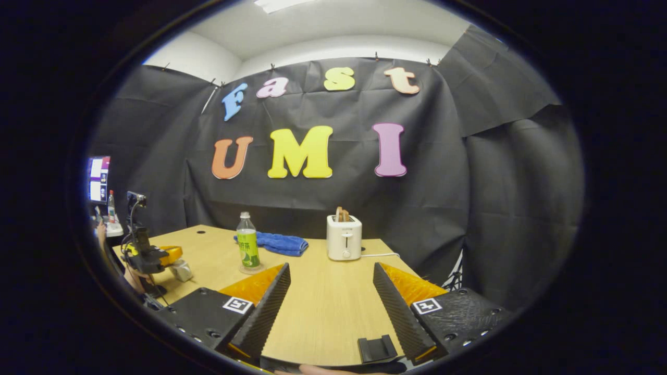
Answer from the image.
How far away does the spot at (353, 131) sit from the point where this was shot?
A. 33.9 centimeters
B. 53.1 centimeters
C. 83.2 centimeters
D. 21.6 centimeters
C.
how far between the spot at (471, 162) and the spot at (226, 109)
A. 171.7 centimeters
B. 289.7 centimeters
A.
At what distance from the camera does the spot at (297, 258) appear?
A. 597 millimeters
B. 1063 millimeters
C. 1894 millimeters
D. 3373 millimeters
A.
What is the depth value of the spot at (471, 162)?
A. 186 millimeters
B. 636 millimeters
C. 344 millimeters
B.
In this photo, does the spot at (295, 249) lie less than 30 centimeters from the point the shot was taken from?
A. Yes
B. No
B.
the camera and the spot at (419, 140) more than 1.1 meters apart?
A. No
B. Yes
A.
